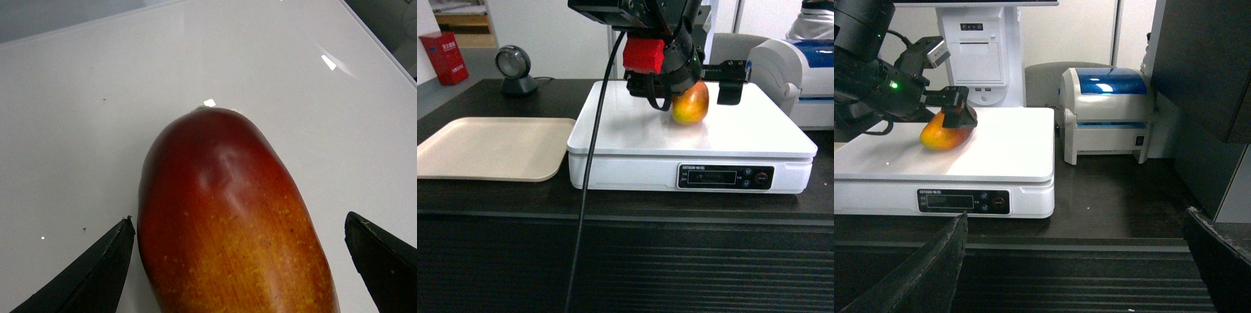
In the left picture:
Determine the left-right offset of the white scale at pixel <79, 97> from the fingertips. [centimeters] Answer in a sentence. For the fingers to line up with the white scale at pixel <79, 97>, the hand should shift 9.1 centimeters left.
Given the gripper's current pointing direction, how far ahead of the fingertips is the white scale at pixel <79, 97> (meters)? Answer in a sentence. In the pointing direction, the distance still to close between the jaws and the white scale at pixel <79, 97> is 0.083 meters.
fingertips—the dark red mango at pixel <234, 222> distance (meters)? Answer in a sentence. The distance separating the dark red mango at pixel <234, 222> from the fingertips is 0.029 meters.
